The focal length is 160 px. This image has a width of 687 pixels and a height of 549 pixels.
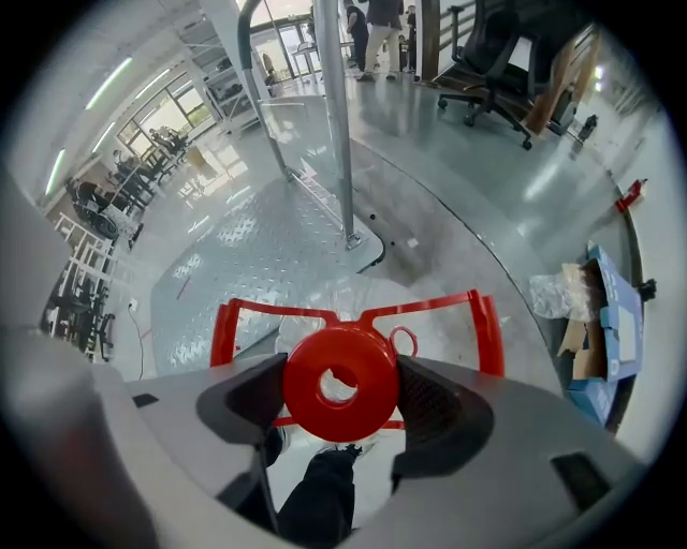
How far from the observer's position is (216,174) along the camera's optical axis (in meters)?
1.326

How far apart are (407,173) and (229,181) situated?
4.919ft

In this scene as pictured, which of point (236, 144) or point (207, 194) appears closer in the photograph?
point (207, 194)

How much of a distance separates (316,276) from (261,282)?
0.180m

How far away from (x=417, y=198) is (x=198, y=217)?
5.183 ft

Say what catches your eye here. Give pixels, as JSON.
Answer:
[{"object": "red cap", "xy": [341, 385]}, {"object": "office chair", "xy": [488, 65]}]

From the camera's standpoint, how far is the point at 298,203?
594 millimetres

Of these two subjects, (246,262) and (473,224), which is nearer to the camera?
(473,224)

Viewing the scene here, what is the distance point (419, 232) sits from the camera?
537mm

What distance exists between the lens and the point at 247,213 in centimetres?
62.8

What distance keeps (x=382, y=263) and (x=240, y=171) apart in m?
1.527

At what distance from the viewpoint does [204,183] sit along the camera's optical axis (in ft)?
4.299

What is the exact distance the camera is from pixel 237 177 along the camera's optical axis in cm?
115.0

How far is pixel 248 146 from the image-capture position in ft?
4.715

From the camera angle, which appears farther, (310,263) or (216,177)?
(216,177)

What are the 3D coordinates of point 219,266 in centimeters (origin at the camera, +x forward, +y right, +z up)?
(53.7, -46.7, 4.5)

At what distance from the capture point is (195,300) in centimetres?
49.7

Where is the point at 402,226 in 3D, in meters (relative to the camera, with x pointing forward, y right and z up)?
(0.610, 0.239, 0.204)
